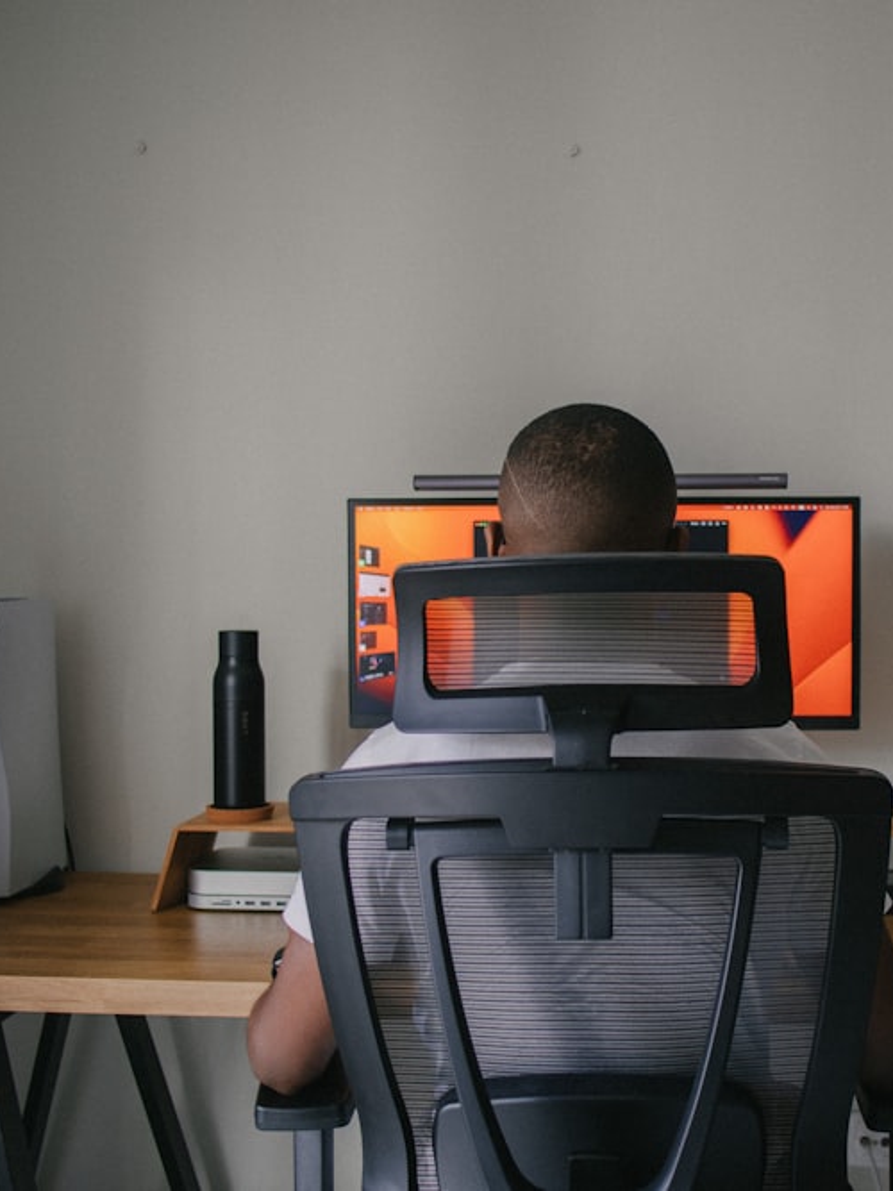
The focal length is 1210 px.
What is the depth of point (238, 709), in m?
1.981
